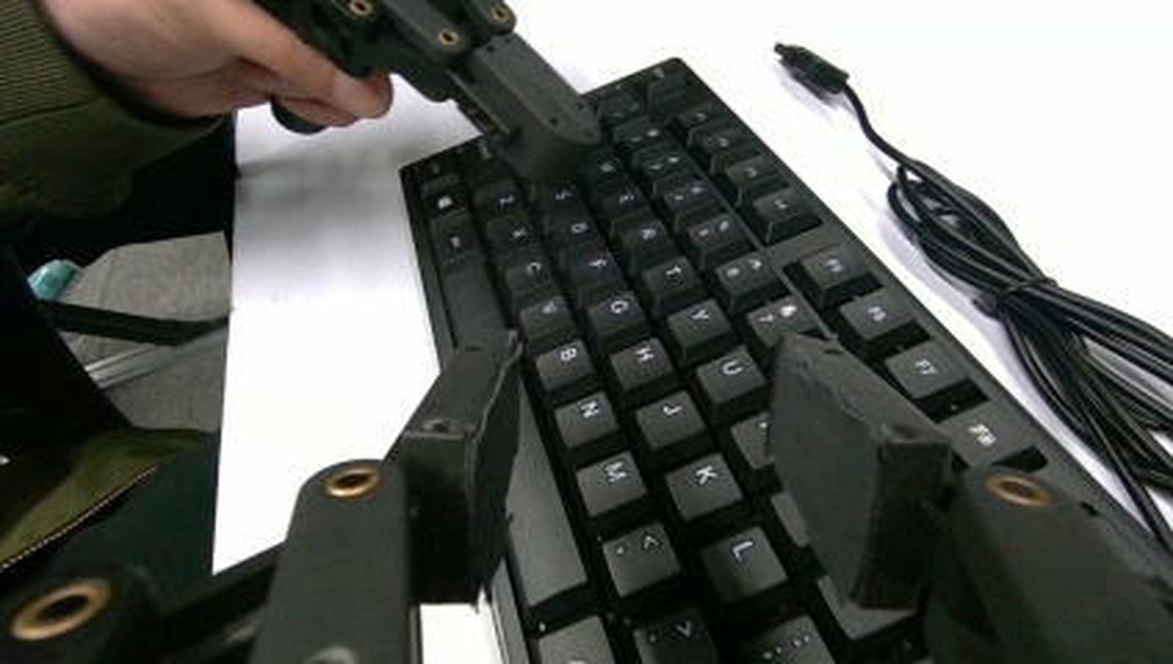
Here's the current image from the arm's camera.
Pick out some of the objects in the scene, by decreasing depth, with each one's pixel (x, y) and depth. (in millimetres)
- black keyboard: [648, 294], 178 mm
- black coiled cable: [1099, 366], 149 mm

